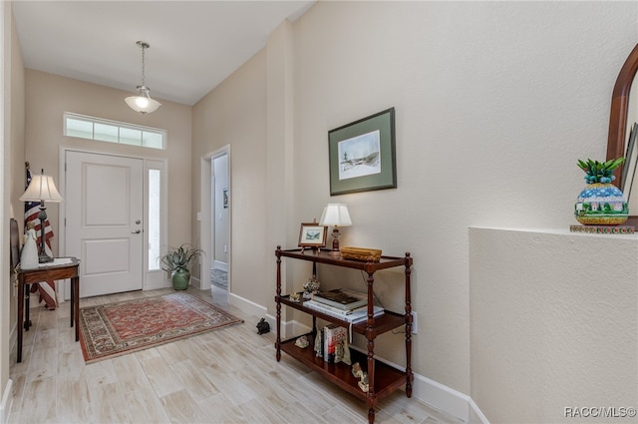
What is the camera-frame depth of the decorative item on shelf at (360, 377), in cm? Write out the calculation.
Edge pixels: (354, 363), (367, 392)
Physical size across the view: about 19.1 cm
Size in the image = sqrt((367 - 354)^2 + (392 - 363)^2) = 32 px
Focal length: about 300 px
Depth = focal length * physical size / size in the image = 300 * 19.1 / 32 = 179.1 cm
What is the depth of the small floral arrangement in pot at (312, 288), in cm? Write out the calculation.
Edge pixels: (312, 274), (312, 298)
Physical size across the view: about 19.1 cm
Size in the image = 298 - 274 = 24 px
Depth = focal length * physical size / size in the image = 300 * 19.1 / 24 = 238.8 cm
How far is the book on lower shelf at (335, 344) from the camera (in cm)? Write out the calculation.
Edge pixels: (335, 325), (335, 363)
Physical size across the view: about 25.5 cm
Size in the image = 363 - 325 = 38 px
Depth = focal length * physical size / size in the image = 300 * 25.5 / 38 = 201.3 cm
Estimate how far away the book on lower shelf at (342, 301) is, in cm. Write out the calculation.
Edge pixels: (315, 293), (365, 305)
Physical size across the view: about 34.5 cm
Size in the image = sqrt((365 - 315)^2 + (305 - 293)^2) = 51 px
Depth = focal length * physical size / size in the image = 300 * 34.5 / 51 = 202.9 cm
